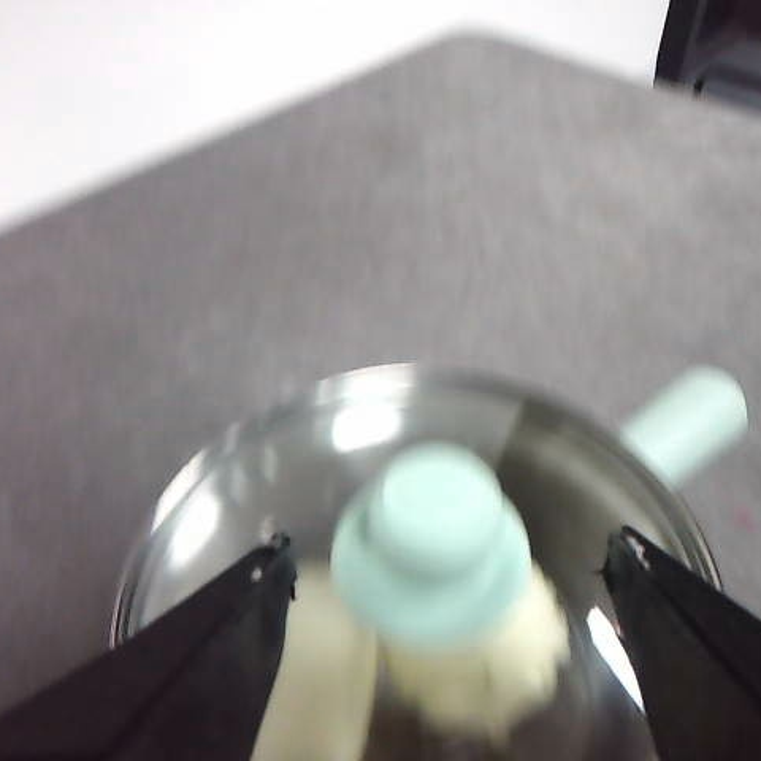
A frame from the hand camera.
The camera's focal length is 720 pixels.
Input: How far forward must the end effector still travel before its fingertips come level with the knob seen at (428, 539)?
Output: 0.022 meters
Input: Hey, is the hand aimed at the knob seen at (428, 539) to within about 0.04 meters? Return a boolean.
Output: true
